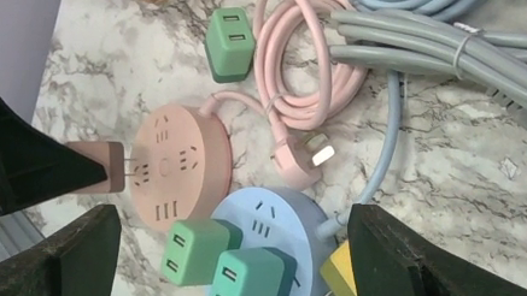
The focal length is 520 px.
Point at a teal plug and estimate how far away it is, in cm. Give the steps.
Pixel: (228, 35)
Opposite edges: (230, 9), (230, 82)
Size in the image = 82 − 9 = 73 px
Physical size ≈ 5.6 cm
Depth = focal length × physical size / size in the image = 520 × 5.6 / 73 = 39.9 cm
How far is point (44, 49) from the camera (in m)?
0.733
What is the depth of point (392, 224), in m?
0.123
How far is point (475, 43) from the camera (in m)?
0.245
